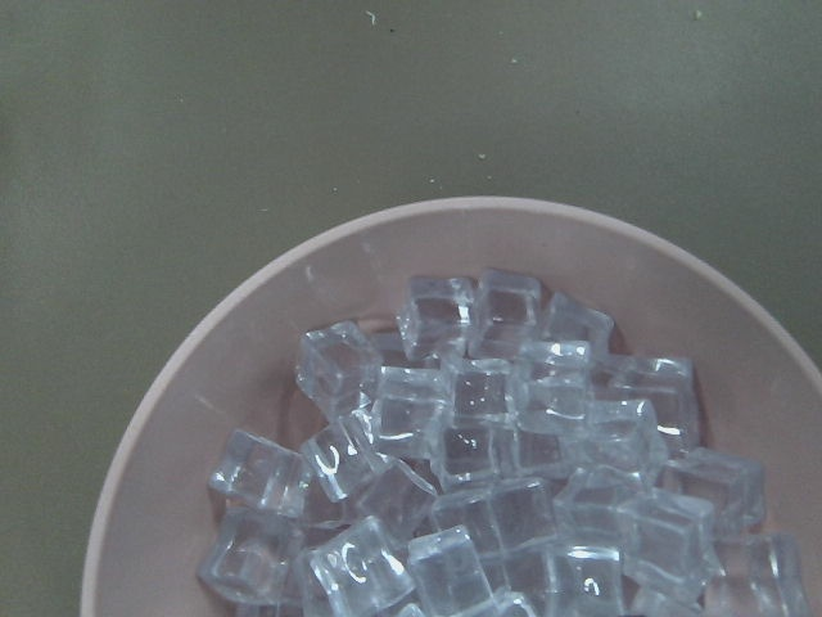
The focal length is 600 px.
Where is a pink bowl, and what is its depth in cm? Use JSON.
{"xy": [226, 379], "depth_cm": 17.1}
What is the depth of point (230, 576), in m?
0.183
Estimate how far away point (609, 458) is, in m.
0.184
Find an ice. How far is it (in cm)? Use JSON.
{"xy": [338, 366], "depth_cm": 20.1}
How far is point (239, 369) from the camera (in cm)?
17.4
